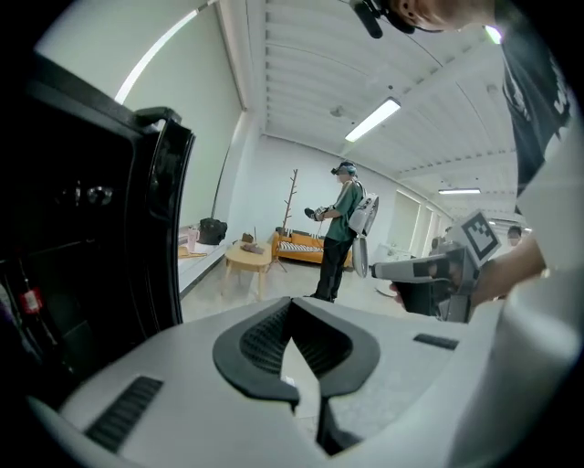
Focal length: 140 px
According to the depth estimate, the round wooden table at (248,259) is 4ft from the camera.
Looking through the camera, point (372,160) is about 10ft away.
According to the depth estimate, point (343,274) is 9ft from the camera.
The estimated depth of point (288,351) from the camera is 3ft.
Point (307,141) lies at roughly 9ft from the camera.
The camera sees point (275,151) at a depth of 9ft.
